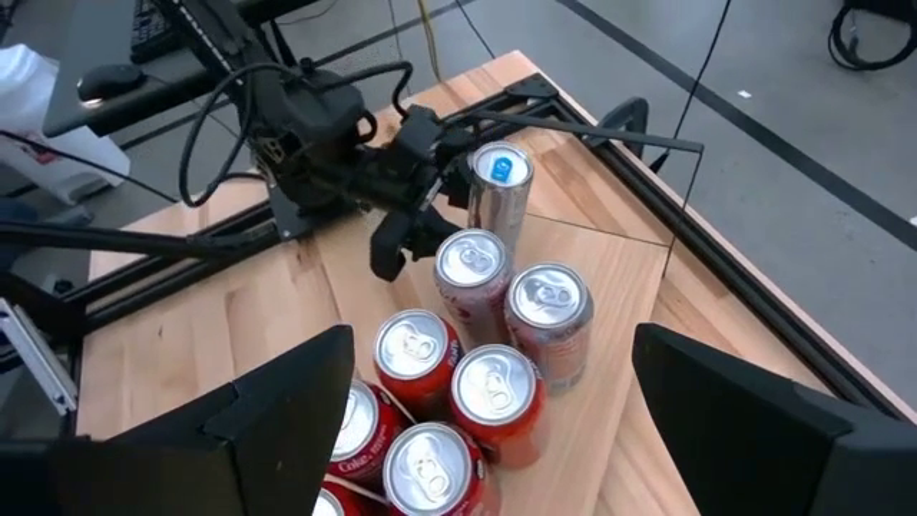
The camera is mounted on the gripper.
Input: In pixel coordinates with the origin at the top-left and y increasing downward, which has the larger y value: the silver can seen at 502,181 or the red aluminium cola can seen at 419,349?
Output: The red aluminium cola can.
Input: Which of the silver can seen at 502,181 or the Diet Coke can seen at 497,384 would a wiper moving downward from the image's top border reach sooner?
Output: The silver can.
